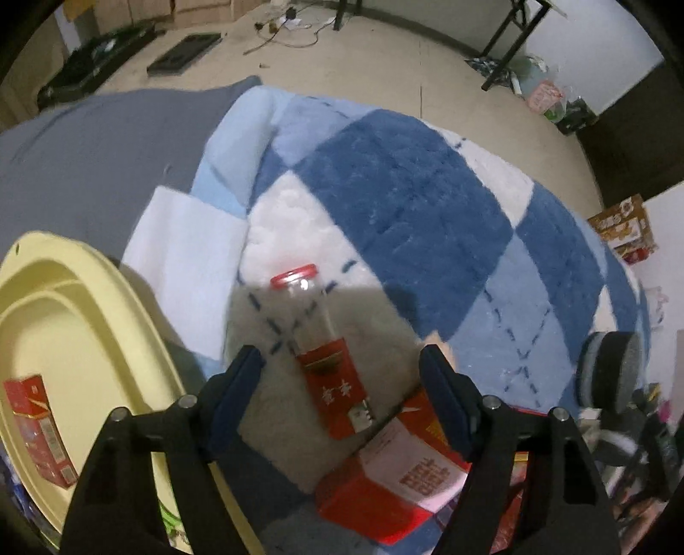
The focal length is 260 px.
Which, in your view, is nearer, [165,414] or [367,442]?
[165,414]

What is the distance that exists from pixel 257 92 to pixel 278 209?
81mm

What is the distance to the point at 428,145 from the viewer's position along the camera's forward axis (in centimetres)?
12.6

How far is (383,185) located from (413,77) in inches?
43.64

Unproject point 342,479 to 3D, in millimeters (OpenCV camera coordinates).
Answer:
(2, 86, 89)

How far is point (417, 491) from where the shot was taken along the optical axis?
78mm

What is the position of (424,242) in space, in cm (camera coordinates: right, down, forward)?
(3.9, -1.7, 11.5)

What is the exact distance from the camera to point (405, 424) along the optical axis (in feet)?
0.304

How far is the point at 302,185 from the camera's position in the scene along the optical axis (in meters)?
0.109

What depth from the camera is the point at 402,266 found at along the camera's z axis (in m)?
0.111

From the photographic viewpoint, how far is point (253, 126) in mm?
109

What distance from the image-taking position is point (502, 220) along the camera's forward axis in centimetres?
12.5

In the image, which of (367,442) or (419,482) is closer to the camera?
(419,482)

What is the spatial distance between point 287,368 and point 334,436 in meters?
0.036

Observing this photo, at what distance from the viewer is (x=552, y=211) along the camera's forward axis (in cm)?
13.5

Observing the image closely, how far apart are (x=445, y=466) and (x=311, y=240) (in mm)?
111
